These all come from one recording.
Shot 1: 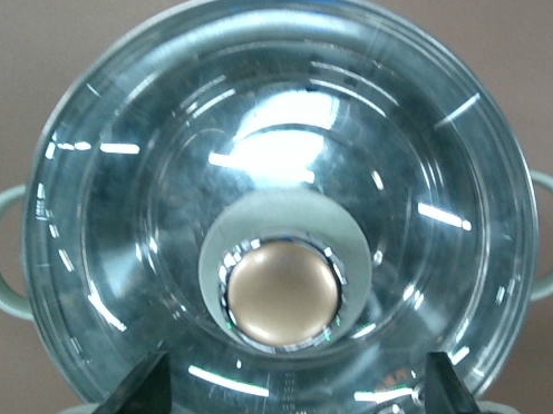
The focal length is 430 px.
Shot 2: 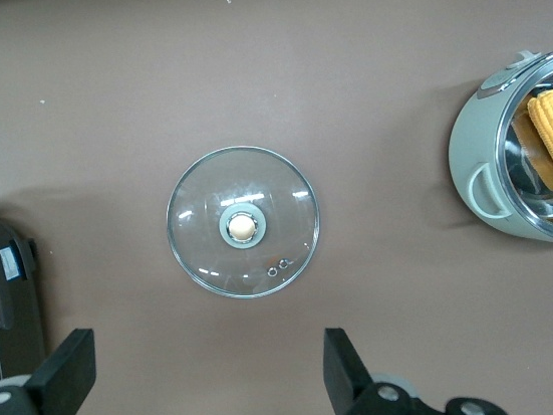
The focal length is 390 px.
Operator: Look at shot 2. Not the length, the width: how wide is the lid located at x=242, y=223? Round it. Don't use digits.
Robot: Twenty-four centimetres
